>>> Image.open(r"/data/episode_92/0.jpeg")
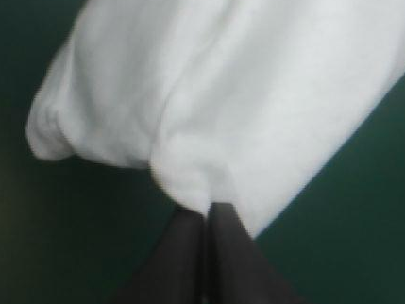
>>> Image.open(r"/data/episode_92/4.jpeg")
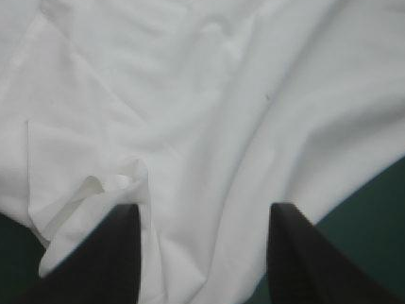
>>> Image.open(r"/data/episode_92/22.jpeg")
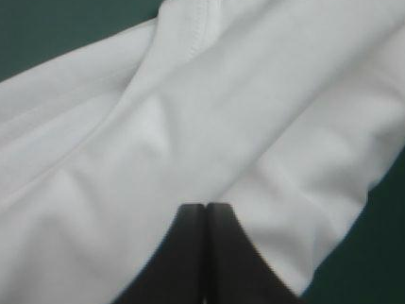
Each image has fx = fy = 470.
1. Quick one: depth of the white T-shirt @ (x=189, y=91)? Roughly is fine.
around 0.21m
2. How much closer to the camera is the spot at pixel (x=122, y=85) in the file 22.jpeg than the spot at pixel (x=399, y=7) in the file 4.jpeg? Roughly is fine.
0.20m
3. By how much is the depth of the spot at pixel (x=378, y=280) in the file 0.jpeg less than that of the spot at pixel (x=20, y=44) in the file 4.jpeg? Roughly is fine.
0.09m
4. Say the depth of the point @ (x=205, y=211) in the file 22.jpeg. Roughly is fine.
around 0.11m
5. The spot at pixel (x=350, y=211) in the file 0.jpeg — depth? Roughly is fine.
around 0.26m
